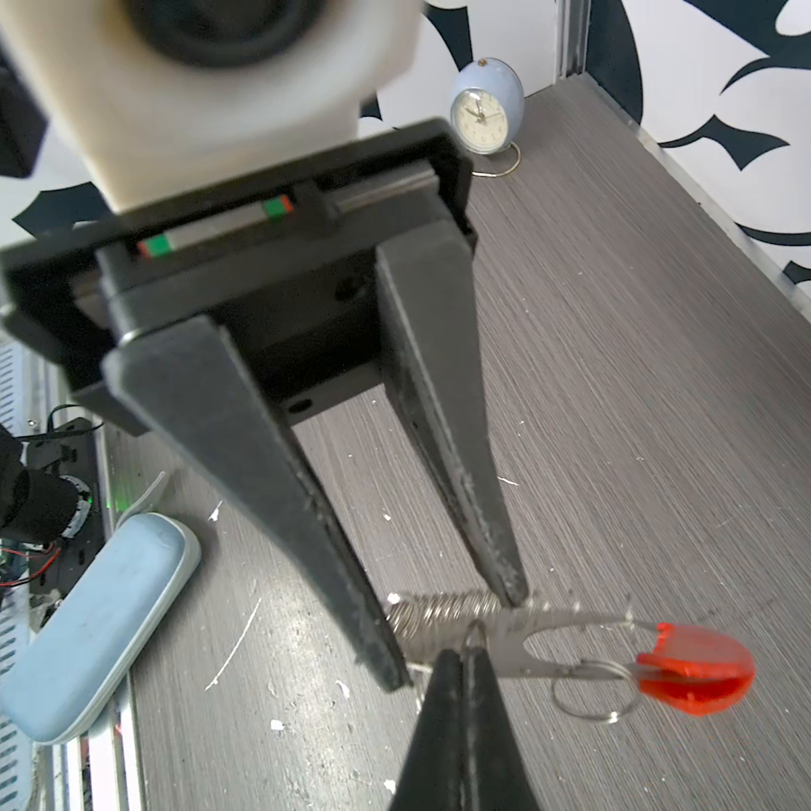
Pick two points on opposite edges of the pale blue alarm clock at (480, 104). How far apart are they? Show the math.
Real size ≈ 8.0 cm
Edge pixels: (452, 102), (522, 109)
Size in the image = √((522 − 452)² + (109 − 102)²) = 70 px
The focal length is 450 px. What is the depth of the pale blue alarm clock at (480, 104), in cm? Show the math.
Depth = focal length × real size / size in the image = 450 × 8.0 / 70 = 51.4 cm
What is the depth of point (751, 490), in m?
0.39
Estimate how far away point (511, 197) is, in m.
0.56
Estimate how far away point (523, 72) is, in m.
0.66
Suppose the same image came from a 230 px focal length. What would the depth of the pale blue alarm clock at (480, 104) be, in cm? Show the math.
Depth = focal length × real size / size in the image = 230 × 8.0 / 70 = 26.3 cm
